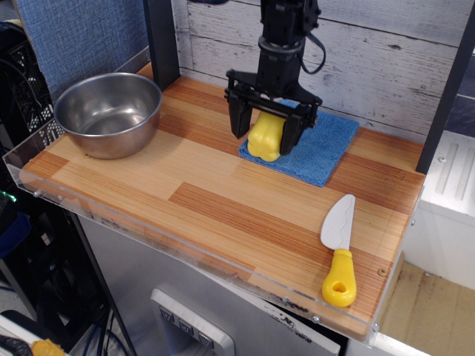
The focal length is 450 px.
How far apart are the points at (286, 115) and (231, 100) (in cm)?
5.8
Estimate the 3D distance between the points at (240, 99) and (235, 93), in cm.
0.8
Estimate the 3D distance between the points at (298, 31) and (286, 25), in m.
0.016
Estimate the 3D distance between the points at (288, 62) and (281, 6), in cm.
5.0
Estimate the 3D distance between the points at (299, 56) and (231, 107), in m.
0.084
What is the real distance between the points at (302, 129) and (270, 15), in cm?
12.1
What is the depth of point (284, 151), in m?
0.464
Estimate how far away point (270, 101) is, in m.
0.458
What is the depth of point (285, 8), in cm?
38.9
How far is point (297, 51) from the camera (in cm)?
41.1
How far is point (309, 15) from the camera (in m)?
0.394
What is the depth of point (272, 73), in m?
0.425
